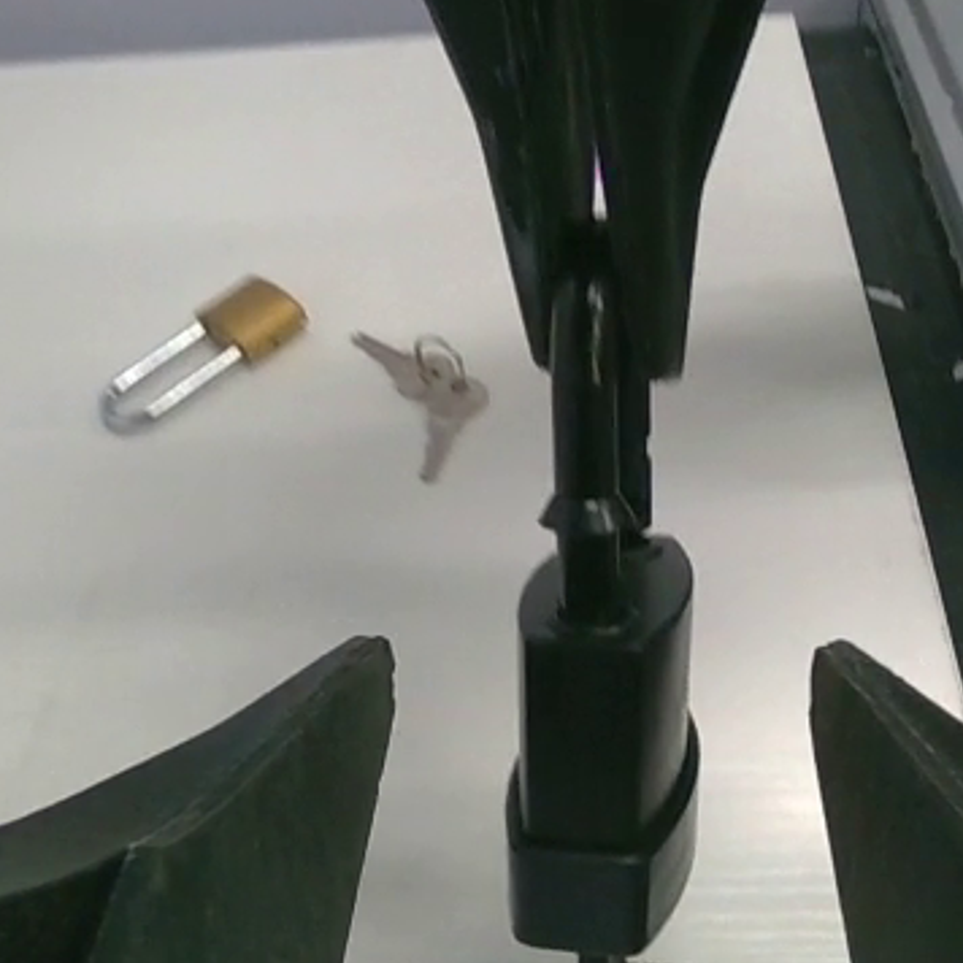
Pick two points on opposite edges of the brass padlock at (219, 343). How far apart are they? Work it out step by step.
True size ≈ 7.4 cm
Endpoints: (103, 421), (290, 296)
Size in the image = √((290 - 103)² + (421 - 296)²) = 225 px
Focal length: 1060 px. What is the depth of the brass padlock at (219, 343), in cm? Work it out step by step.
Distance = focal length × true size / size in the image = 1060 × 7.4 / 225 = 34.9 cm
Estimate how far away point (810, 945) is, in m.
0.226
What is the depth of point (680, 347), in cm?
14.8
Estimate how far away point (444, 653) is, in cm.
28.0
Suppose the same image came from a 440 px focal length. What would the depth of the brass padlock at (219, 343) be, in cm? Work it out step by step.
Distance = focal length × true size / size in the image = 440 × 7.4 / 225 = 14.5 cm
